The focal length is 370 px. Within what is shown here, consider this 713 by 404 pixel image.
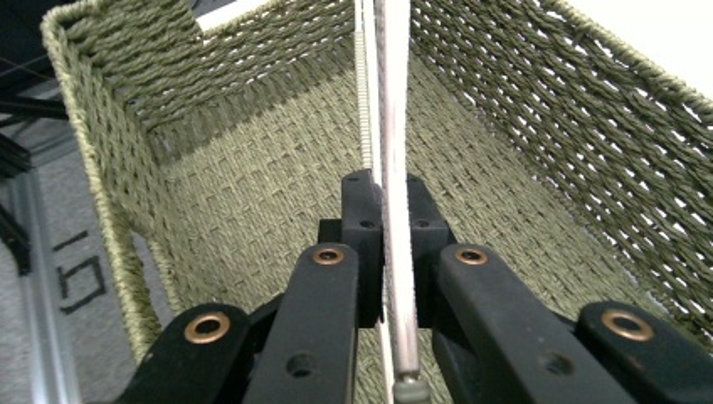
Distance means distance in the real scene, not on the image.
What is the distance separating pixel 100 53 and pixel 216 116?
9.4cm

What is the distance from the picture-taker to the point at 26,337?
2.960ft

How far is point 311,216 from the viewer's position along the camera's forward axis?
275mm

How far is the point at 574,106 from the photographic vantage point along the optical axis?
0.217 metres

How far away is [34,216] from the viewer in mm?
1047

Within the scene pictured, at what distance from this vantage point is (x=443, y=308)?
8.1cm

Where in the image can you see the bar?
(392, 127)

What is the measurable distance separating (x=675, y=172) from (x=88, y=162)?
29.4 cm

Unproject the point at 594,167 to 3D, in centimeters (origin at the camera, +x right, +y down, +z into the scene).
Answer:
(14.8, -2.2, 22.6)

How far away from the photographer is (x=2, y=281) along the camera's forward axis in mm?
966

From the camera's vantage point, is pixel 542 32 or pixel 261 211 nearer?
pixel 542 32

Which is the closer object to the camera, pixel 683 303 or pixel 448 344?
pixel 448 344

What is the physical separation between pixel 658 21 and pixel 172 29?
1.409 ft

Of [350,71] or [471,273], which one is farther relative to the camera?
[350,71]

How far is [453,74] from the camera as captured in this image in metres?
0.307

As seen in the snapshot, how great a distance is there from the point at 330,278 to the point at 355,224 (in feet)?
0.066

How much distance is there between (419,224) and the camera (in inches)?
3.47

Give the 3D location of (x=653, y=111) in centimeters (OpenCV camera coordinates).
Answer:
(14.7, -4.5, 17.9)
